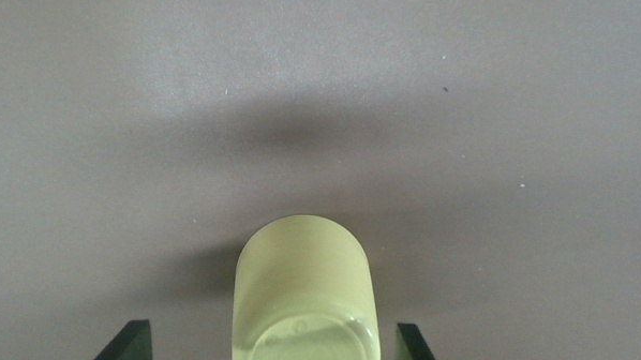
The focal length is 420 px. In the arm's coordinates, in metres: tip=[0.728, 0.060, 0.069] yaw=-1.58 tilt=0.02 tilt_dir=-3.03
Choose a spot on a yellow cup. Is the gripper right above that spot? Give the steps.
Yellow cup: pixel (306, 327)
Spot straight below the gripper: (277, 332)
Error right in the image ~ 0.011 m
Error up in the image ~ 0.010 m
Image right, in the arm's axes = (cos(yaw), sin(yaw)) = (cos(-1.58), sin(-1.58)) = (-0.009, -1.000)
Image up, in the arm's axes = (-sin(yaw), cos(yaw)) = (1.000, -0.009)
Move = error right * image right + error up * image up = 0.011 * (-0.009, -1.000) + 0.010 * (1.000, -0.009) = (0.010, -0.011) m
Goal = tip + move = (0.728, 0.060) + (0.010, -0.011) = (0.738, 0.049) m
Distance to move = sqrt(0.010**2 + (-0.011)**2) = 0.015 m
Lined up (within 0.02 m)? 0.015 < 0.02, so yes
